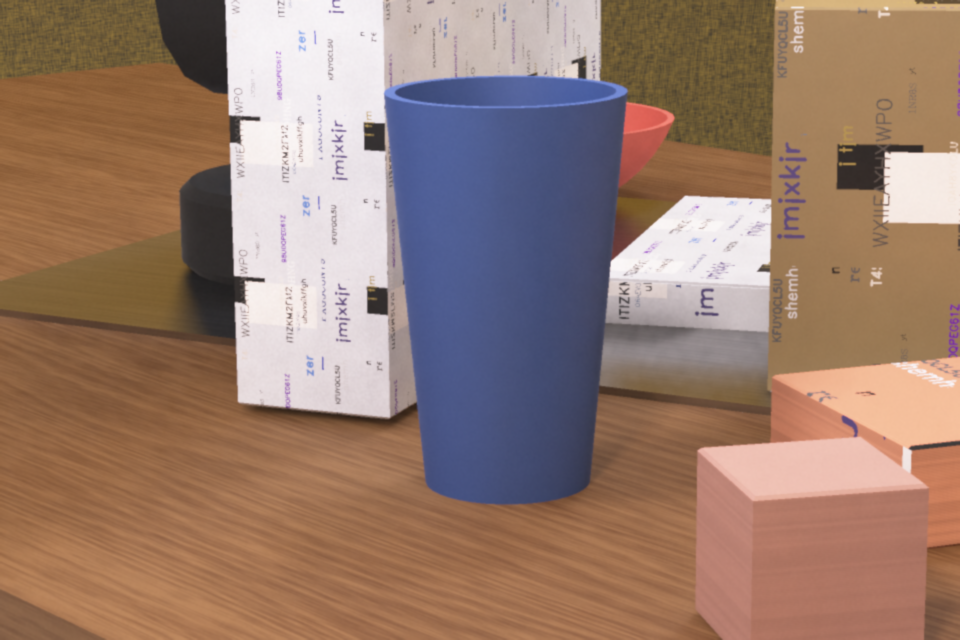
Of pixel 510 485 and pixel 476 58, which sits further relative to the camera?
pixel 476 58

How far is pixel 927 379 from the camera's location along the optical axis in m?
0.687

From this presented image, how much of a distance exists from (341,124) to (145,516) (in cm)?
14.1

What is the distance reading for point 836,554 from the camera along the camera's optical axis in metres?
0.542

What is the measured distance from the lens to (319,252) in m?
0.743

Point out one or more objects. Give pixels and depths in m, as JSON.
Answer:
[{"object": "block", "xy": [810, 542], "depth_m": 0.540}]

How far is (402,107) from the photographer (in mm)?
650

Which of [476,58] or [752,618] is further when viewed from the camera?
[476,58]

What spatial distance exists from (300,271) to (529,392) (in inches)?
4.56

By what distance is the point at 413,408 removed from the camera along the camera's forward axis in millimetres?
769

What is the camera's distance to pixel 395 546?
0.634 metres

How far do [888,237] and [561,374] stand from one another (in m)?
0.148

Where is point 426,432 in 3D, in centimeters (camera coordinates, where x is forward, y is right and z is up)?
(67.8, -1.5, -3.1)

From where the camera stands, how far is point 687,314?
33.96 inches

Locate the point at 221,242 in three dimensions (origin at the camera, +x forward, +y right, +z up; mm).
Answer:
(933, -99, 30)

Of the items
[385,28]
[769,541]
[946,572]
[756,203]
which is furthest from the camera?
[756,203]

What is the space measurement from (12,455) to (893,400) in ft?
0.849

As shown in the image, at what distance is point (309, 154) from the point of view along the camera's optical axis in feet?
2.417
